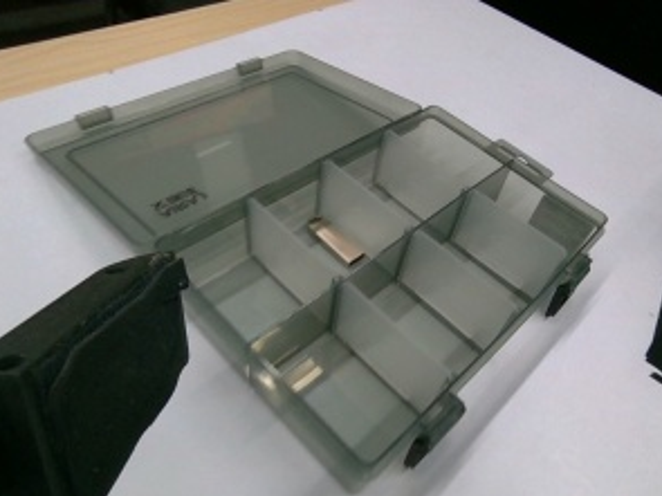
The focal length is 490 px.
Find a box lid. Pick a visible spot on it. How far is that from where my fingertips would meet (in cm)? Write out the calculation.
Where the fingertips would meet: pixel (431, 278), depth ≈ 11.2 cm
Box lid: pixel (164, 155), depth ≈ 28.5 cm
Forward = object depth - fingertip depth = 28.5 - 11.2 = 17.3 cm
Right of the fingertips ≈ -14.1 cm
Down from the fingertips ≈ -6.9 cm
Total distance = √(forward² + right² + down²) = √(17.3² + (-14.1)² + (-6.9)²) = 23.4 cm
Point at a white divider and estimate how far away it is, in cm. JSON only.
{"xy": [526, 256], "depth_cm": 25.8}
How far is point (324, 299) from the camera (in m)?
0.205
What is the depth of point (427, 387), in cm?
20.2
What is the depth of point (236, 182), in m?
0.286
